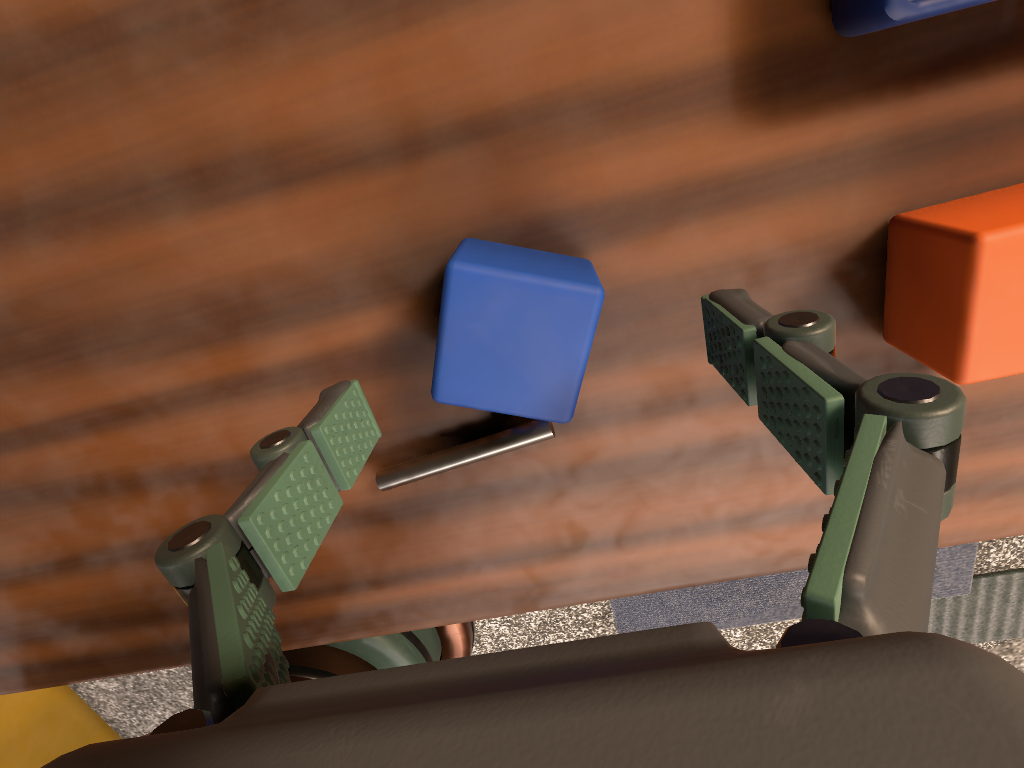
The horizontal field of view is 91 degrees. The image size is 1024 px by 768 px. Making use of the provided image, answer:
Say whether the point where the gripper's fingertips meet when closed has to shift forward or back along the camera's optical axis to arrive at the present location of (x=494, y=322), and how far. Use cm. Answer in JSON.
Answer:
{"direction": "forward", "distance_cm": 2.0}

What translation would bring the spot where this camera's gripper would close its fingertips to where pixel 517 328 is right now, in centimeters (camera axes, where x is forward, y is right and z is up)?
(2.1, -0.4, 2.0)

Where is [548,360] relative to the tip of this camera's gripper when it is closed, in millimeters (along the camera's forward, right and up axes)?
(26, 8, 8)

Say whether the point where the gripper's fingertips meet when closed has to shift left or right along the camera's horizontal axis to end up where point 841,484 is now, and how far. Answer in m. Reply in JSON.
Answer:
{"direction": "right", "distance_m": 0.045}

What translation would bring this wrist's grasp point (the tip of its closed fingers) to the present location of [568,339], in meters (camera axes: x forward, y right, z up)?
(0.022, 0.016, 0.016)

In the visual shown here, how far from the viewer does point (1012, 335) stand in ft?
0.606

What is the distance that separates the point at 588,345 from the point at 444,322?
0.182 ft

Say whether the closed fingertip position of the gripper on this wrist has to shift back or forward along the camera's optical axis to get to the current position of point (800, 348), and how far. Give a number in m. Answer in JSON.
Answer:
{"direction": "back", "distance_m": 0.054}

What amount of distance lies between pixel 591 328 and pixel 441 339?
0.188 ft

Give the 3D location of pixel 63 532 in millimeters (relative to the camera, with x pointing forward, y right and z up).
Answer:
(315, -279, -92)

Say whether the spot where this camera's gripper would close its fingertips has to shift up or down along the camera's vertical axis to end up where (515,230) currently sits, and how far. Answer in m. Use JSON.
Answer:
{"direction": "up", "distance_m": 0.066}

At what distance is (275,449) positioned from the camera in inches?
5.64

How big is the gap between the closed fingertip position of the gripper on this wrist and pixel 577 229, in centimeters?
8.8

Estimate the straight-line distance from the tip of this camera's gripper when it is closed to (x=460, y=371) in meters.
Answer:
0.039

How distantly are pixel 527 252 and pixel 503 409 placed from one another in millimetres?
67

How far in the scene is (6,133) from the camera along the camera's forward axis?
0.214 metres

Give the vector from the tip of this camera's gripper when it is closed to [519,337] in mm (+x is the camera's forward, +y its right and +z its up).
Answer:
(22, -3, 16)

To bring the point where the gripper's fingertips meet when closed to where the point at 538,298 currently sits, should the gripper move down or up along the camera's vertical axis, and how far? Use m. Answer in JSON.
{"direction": "up", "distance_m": 0.030}

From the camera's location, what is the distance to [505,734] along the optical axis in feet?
0.132

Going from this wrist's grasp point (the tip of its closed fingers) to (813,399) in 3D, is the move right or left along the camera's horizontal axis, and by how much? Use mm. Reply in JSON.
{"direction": "right", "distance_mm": 55}
